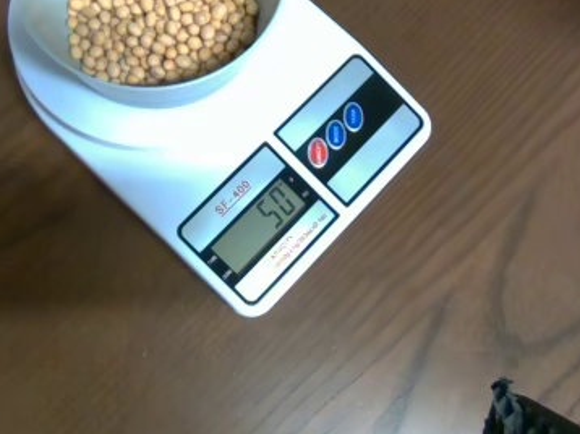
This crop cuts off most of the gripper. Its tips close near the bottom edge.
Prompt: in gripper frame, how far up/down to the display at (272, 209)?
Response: Move 3.5 centimetres down.

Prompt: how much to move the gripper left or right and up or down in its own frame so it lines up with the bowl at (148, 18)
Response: Move the gripper 4.3 centimetres left and 5.5 centimetres up.

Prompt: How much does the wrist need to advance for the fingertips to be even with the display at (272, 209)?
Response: About 18.0 centimetres.

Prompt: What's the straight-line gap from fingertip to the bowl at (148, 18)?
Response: Distance is 21.3 centimetres.

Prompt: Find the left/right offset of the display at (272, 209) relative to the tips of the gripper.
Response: 1.8 centimetres right or so.

